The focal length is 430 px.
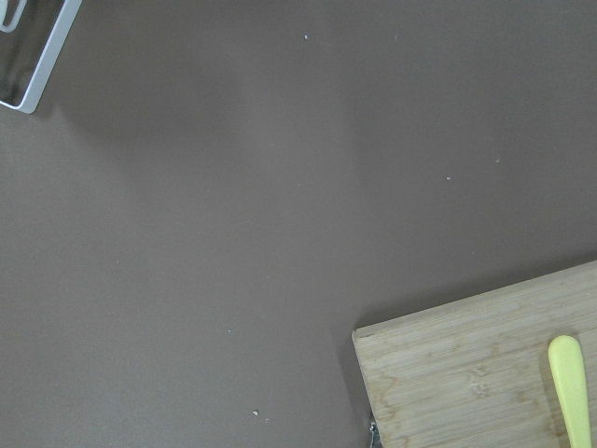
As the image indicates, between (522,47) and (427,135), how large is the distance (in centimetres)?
8.7

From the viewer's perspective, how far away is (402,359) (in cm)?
28.4

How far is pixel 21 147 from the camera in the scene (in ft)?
0.932

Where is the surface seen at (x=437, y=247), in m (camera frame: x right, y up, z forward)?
(0.095, -0.014, 0.296)

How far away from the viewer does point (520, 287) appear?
28.6 centimetres

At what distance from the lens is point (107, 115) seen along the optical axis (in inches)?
11.20

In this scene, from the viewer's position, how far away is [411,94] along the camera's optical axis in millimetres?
290

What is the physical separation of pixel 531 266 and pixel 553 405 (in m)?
0.092

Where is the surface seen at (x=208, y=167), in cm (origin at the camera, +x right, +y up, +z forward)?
(-6.0, 3.9, 28.8)

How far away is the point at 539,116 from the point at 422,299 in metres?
0.147

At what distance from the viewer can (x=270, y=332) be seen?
0.296 meters

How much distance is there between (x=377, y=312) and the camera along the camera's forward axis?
0.297 metres

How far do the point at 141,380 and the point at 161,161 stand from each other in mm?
149

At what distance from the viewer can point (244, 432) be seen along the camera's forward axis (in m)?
0.299

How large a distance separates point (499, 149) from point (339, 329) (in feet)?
0.536

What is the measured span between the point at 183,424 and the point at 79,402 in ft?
0.235

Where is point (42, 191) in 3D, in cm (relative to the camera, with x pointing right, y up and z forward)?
(-16.9, 2.3, 28.6)

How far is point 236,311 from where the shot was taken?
294 millimetres
